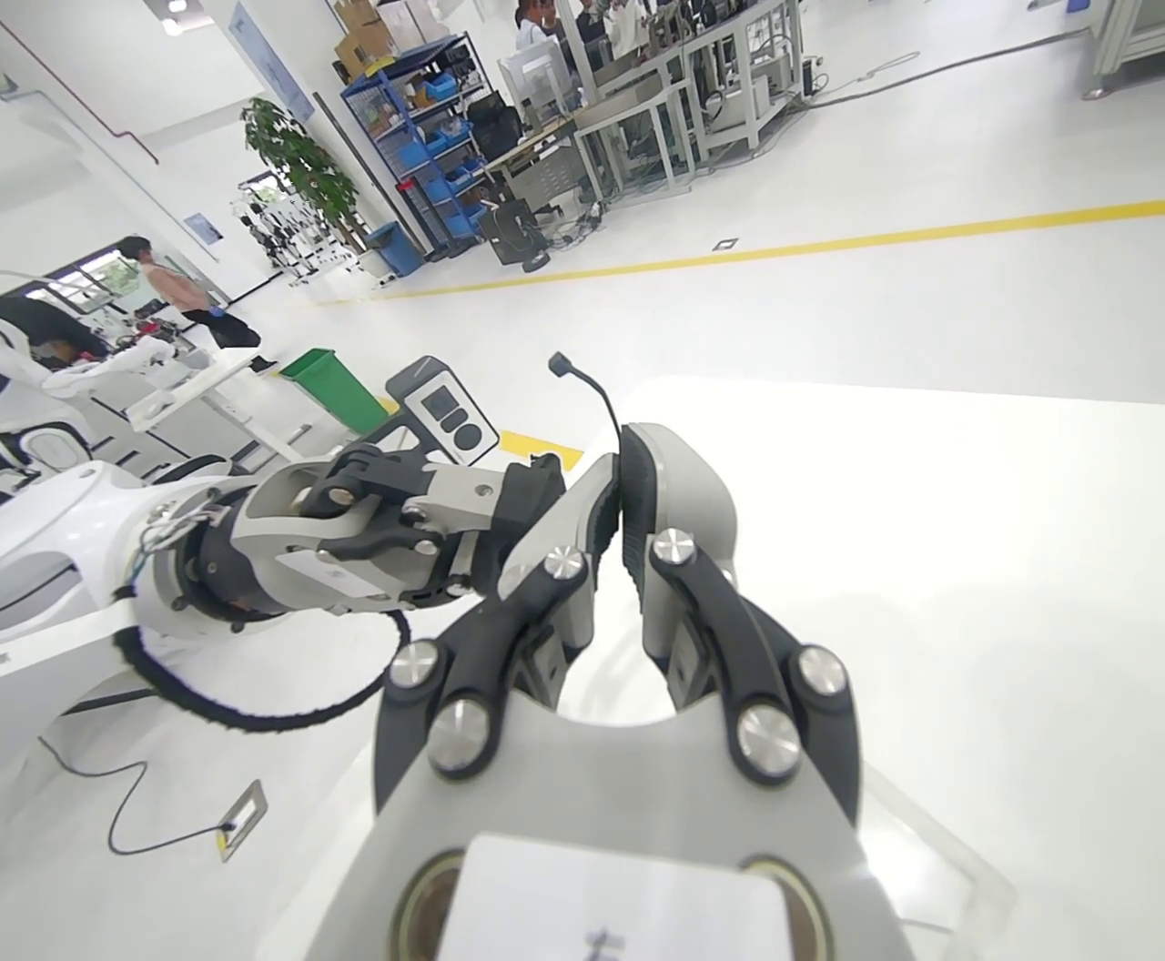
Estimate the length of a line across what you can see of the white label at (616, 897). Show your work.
Actual size ≈ 3.4 cm
Opposite edges: (455, 897), (782, 897)
Apparent size = 782 − 455 = 327 px
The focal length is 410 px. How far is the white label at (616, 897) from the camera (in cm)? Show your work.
Depth = focal length × actual size / apparent size = 410 × 3.4 / 327 = 4.3 cm
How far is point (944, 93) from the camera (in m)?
2.654
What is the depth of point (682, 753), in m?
0.056
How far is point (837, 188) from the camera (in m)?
2.320
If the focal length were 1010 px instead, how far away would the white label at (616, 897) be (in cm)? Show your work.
Depth = focal length × actual size / apparent size = 1010 × 3.4 / 327 = 10.5 cm
